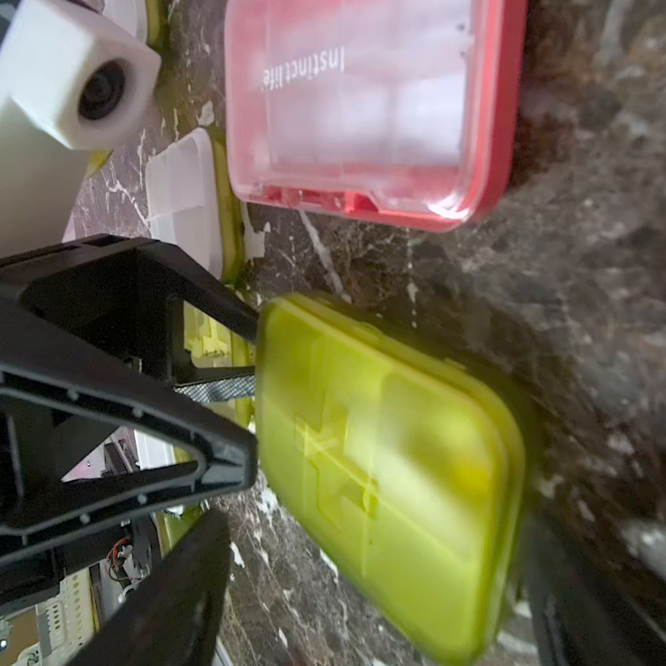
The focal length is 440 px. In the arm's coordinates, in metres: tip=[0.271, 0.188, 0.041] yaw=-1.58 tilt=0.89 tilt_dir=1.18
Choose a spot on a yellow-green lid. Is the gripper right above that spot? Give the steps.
Yellow-green lid: at (391, 440)
Where the gripper would land: (414, 507)
Offset right in the image ≈ -0.008 m
Offset up in the image ≈ 0.013 m
Image right, in the arm's axes = (cos(yaw), sin(yaw)) = (cos(-1.58), sin(-1.58)) = (-0.009, -1.000)
Image up, in the arm's axes = (-sin(yaw), cos(yaw)) = (1.000, -0.009)
Move = offset right × image right + offset up × image up = -0.008 × (-0.009, -1.000) + 0.013 × (1.000, -0.009) = (0.013, 0.008) m
New position = tip + move = (0.271, 0.188) + (0.013, 0.008) = (0.284, 0.196) m
Length of the move = √(0.013² + 0.008²) = 0.015 m
Lined up (within 0.02 m)? 0.015 < 0.02, so yes
